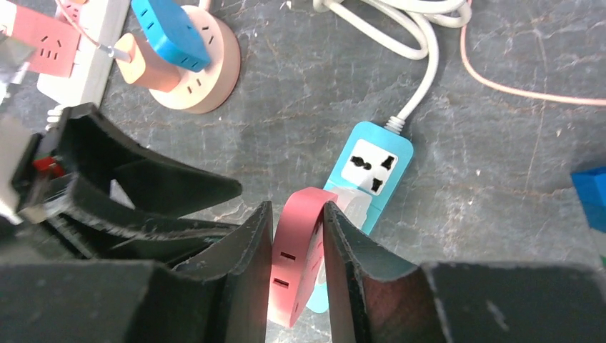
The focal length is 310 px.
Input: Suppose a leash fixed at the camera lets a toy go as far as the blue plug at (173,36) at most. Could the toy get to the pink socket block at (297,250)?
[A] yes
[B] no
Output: A
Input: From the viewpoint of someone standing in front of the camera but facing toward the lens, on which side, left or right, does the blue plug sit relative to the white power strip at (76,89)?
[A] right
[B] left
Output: B
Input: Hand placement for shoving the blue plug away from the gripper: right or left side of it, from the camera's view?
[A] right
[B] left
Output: A
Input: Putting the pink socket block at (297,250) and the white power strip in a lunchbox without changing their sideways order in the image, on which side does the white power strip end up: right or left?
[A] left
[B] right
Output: A
